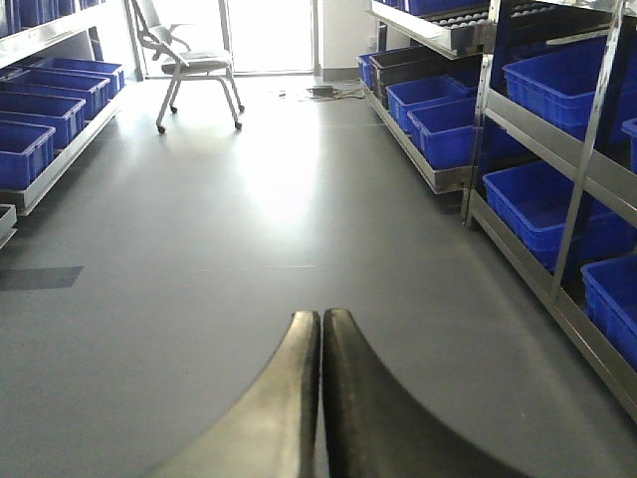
The photo places point <246, 438> at a depth of 0.07 m.
Between the wheeled chair at <190, 60> and point <611, 426>, the one more in the foreground is point <611, 426>.
When point <131, 141> and point <213, 181> are compared by camera distance, the farther is point <131, 141>.
Point <246, 438> lies at a distance from the wheeled chair at <190, 60> of about 3.50 m.
